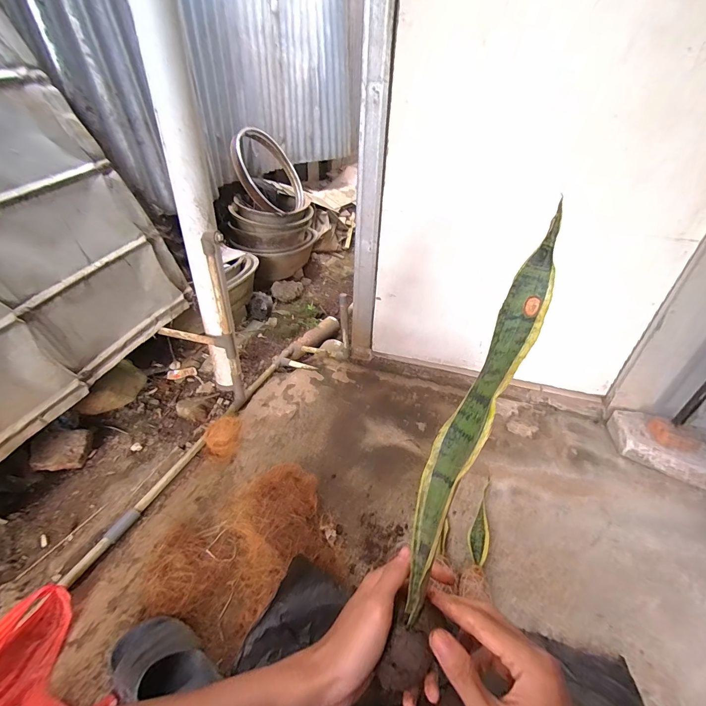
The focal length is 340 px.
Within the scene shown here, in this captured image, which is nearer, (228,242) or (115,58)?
(115,58)

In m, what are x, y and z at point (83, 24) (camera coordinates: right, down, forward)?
(-0.705, -0.858, 0.895)

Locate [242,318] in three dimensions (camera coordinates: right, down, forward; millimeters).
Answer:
(-529, -165, 1643)

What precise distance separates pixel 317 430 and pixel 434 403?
0.408m

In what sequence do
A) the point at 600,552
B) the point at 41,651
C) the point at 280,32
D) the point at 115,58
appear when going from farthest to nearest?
the point at 280,32 > the point at 115,58 > the point at 600,552 > the point at 41,651

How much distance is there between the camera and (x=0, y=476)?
85.4cm

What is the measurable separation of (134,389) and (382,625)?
1.103 m

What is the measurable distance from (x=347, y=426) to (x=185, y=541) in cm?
51.0

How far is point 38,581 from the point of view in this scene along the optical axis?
2.322ft

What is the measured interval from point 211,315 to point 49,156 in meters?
0.555

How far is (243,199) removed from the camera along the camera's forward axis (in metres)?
1.836

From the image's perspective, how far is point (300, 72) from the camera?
214.3cm

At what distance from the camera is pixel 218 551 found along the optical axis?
0.735 metres

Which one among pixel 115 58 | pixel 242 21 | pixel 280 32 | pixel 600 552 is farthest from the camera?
pixel 280 32

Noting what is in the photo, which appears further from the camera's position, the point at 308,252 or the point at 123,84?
the point at 308,252

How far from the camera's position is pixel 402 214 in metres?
1.043

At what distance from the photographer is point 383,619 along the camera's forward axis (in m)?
0.254

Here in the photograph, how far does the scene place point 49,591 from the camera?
0.635 m

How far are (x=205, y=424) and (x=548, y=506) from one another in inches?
39.17

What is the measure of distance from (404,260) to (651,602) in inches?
40.15

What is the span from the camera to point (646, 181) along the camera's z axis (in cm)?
84.0

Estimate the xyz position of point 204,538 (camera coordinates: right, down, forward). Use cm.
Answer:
(-33.0, 41.0, 75.9)

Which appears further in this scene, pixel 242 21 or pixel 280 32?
pixel 280 32
